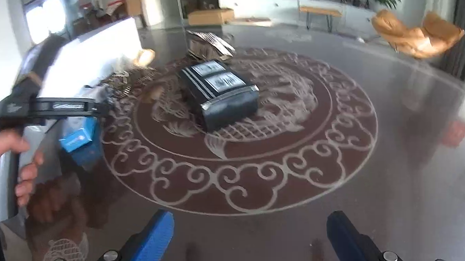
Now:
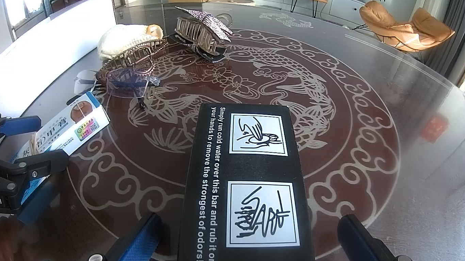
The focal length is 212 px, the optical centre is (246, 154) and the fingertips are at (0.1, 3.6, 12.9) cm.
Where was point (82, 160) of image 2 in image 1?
[114, 145]
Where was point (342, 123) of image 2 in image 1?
[322, 112]
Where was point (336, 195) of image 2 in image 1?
[307, 163]
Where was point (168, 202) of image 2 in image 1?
[177, 168]
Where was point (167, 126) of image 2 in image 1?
[181, 120]
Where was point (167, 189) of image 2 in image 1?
[177, 159]
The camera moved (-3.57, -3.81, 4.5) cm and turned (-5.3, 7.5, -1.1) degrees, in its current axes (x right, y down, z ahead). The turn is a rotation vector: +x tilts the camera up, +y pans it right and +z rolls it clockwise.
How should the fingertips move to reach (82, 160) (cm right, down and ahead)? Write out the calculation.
In image 1: (114, 145)
Lens distortion: too large to triangulate
Depth by eye ~ 14.5 cm
Right of the camera ~ -14.4 cm
Down from the camera ~ 0.5 cm
From the fingertips = (right, down, depth) - fingertips = (-14.4, 0.5, 14.5) - (0.1, 3.6, 12.9) = (-14.5, -3.1, 1.6) cm
Would closing now pinch that exact spot? no
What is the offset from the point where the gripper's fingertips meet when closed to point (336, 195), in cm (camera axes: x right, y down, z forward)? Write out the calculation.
In image 1: (307, 163)
Lens distortion: too large to triangulate
Depth by eye ~ 14.2 cm
Right of the camera ~ 6.6 cm
Down from the camera ~ 3.0 cm
From the fingertips = (right, down, depth) - fingertips = (6.6, 3.0, 14.2) - (0.1, 3.6, 12.9) = (6.5, -0.6, 1.3) cm
Would closing now pinch that exact spot? no
